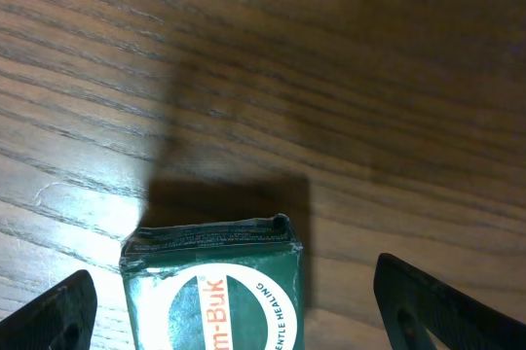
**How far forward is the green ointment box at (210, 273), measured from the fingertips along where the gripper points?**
0.3 in

